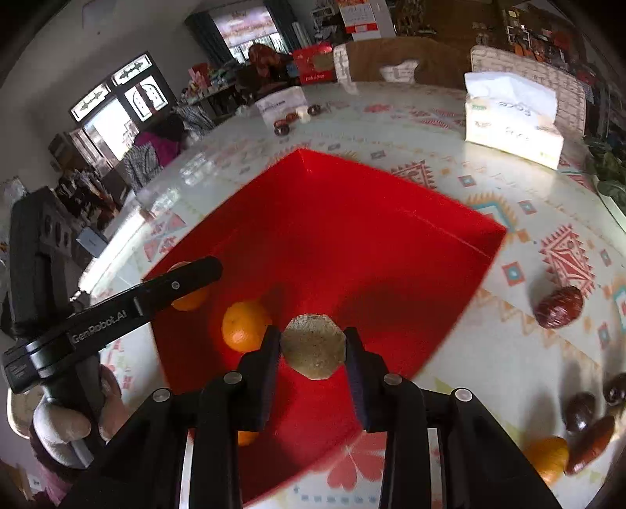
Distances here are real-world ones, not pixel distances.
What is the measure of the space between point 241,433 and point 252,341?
0.058 metres

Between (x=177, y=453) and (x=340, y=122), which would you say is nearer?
(x=177, y=453)

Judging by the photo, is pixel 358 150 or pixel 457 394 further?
pixel 358 150

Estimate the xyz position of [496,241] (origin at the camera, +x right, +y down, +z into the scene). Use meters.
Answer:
(0.124, -0.019, 0.123)

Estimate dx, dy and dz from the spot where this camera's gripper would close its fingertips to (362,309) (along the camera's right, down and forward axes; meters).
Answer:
(0.034, -0.011, 0.025)

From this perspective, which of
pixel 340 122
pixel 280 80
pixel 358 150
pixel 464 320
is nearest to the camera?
pixel 464 320

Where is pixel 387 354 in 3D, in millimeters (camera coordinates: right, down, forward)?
(47, 50, 132)

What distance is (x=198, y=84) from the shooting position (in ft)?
9.251

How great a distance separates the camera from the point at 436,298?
14.1cm

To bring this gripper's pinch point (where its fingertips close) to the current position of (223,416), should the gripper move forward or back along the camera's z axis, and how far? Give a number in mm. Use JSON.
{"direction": "back", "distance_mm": 71}

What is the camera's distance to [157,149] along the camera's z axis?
776 mm

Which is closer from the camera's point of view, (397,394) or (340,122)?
(397,394)

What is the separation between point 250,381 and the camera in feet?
0.251

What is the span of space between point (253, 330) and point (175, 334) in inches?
3.87

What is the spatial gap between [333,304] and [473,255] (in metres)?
0.110

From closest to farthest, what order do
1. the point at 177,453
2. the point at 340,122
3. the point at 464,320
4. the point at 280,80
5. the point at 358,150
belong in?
the point at 177,453 < the point at 464,320 < the point at 358,150 < the point at 340,122 < the point at 280,80

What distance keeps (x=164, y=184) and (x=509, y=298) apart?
0.644 metres

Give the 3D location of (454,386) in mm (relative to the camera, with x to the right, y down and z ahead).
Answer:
(84, 67, 109)

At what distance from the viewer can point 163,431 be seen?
0.158ft

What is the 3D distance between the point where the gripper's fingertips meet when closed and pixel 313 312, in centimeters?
3.6

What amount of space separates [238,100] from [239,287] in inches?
145.72

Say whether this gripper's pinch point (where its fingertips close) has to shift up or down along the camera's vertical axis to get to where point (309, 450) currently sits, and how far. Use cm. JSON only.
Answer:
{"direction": "down", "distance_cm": 6.9}

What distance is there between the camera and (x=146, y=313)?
92mm

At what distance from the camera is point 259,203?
25.3cm

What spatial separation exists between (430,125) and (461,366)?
12.68 inches

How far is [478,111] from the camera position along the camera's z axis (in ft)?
0.584

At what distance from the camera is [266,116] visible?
505mm
